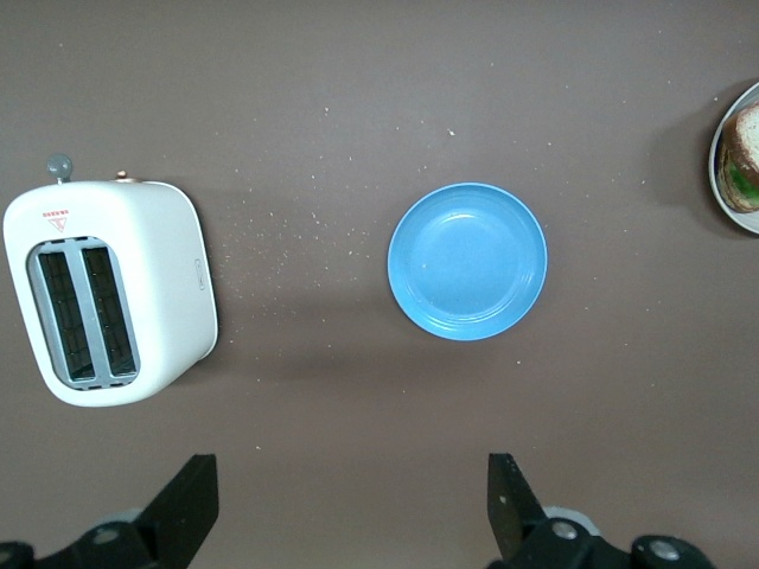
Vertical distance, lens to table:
58.9 centimetres
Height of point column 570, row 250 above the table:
0.0 centimetres
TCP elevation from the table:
44.0 centimetres
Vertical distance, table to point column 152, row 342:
16.0 centimetres
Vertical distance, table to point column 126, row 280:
16.4 centimetres
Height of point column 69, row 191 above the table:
16.0 centimetres
